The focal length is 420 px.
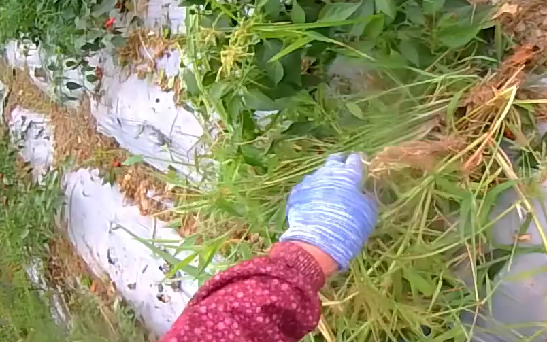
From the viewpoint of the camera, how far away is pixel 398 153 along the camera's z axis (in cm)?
37.6

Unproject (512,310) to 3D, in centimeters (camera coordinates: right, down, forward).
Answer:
(33.5, 19.8, 50.1)

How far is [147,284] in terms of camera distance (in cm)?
121.4

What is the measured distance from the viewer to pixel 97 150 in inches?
63.57

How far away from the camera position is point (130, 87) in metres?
1.24

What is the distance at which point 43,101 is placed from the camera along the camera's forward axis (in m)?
2.23

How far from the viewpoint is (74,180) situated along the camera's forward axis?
1.69 metres

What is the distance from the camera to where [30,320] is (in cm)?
156.8

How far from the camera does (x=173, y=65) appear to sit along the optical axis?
108.6 cm

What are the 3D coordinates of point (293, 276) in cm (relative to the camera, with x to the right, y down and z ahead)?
(1.5, 8.5, 33.4)

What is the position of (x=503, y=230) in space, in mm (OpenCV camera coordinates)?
(324, 80, 525)

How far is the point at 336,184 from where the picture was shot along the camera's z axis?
0.39 meters
